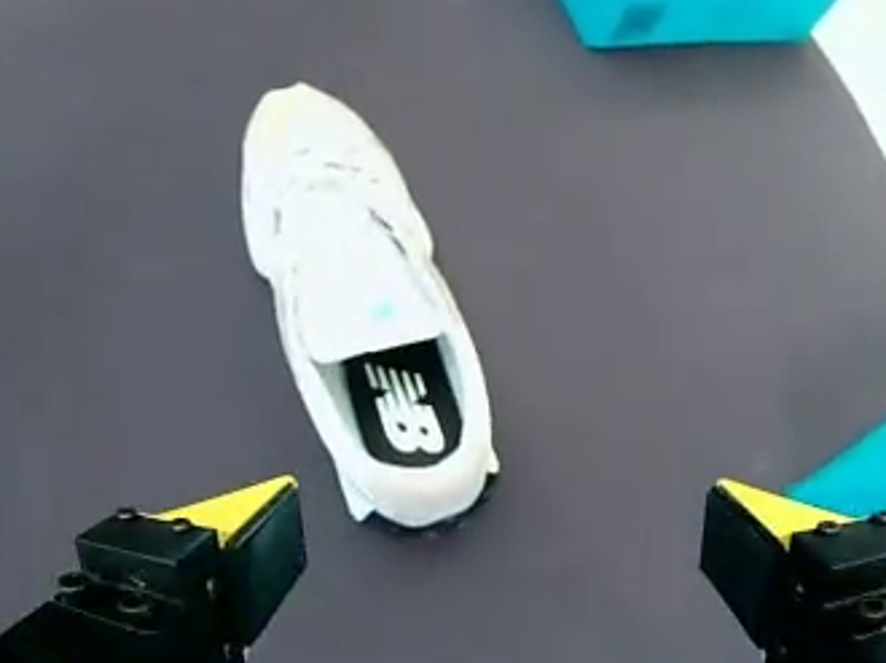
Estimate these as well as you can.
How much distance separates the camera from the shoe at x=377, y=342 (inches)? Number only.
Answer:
10.1
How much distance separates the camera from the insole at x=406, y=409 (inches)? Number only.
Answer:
12.0
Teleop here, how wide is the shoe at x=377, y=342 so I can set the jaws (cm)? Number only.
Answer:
8.7
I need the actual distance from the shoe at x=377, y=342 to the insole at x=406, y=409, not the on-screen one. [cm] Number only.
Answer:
6.3
